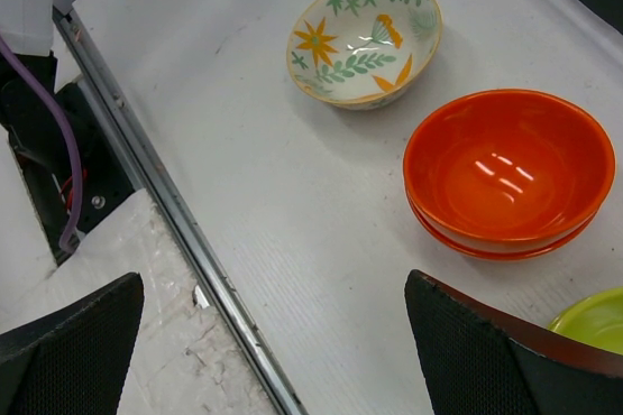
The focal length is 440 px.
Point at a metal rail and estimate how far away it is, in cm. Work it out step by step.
Pixel: (202, 268)
Edges: (183, 253), (206, 240)
Apparent size = √((206 − 183)² + (253 − 240)²) = 26 px
Actual size ≈ 2.4 cm
Distance from the camera = focal length × actual size ÷ apparent size = 440 × 2.4 ÷ 26 = 40.6 cm
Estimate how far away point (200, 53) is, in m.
0.48
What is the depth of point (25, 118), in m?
0.39
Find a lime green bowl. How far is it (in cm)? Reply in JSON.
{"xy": [597, 322], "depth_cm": 22.5}
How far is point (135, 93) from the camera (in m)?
0.50
